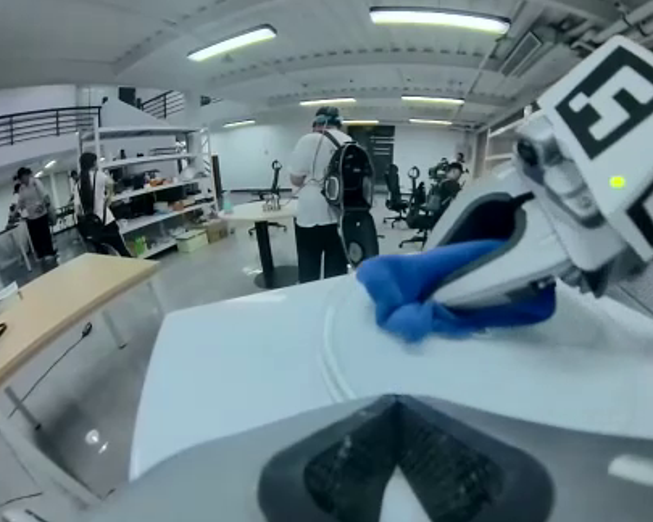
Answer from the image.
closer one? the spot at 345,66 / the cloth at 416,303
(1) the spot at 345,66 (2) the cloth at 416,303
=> (2)
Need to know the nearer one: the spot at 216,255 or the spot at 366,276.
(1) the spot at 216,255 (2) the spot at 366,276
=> (2)
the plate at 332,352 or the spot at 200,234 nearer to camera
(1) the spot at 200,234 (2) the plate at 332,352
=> (2)
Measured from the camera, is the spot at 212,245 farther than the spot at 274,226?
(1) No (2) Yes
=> (1)
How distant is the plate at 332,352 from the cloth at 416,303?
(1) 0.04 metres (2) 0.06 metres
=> (2)
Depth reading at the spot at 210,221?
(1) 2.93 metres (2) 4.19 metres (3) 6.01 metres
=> (2)
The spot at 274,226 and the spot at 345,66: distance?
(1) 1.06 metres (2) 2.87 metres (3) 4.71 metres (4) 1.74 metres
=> (2)
